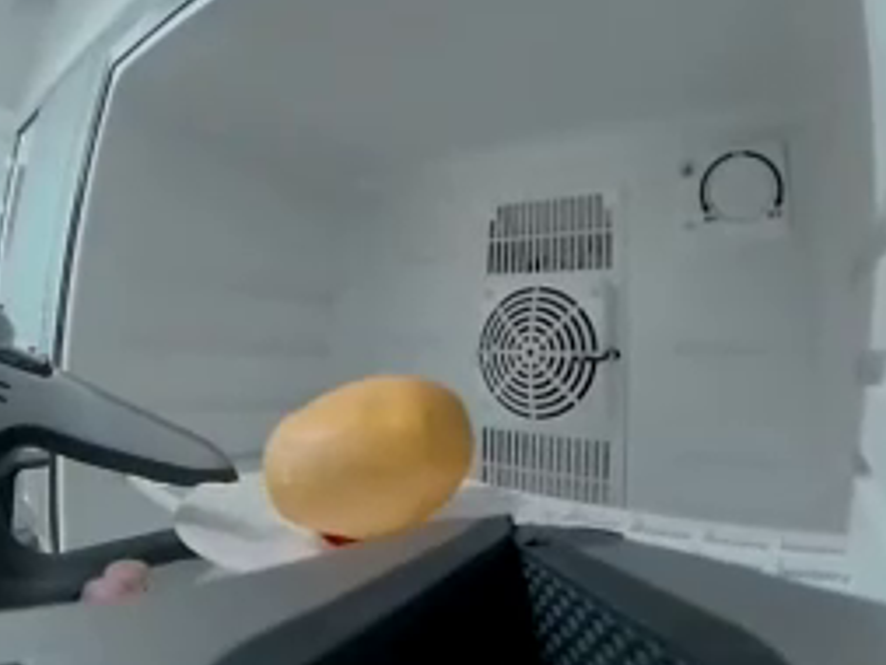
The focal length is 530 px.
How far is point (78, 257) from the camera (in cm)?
24.0
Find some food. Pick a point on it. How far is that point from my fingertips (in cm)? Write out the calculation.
Where the fingertips would meet: at (475, 513), depth: about 10.7 cm
Food: at (376, 453), depth: about 17.7 cm
Ahead = object depth - fingertip depth = 17.7 - 10.7 = 7.0 cm
Right of the fingertips: about -3.9 cm
Down from the fingertips: about 1.3 cm
Distance = sqrt(ahead^2 + right^2 + down^2) = sqrt(7.0^2 + (-3.9)^2 + 1.3^2) = 8.1 cm
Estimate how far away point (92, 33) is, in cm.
208.4
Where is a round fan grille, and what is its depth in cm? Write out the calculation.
Location: (541, 341)
Opposite edges: (510, 411), (568, 295)
Apparent span = sqrt((568 - 510)^2 + (411 - 295)^2) = 130 px
Actual span: about 8.1 cm
Distance from the camera = focal length * actual span / apparent span = 530 * 8.1 / 130 = 33.0 cm
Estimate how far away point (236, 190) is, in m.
0.321
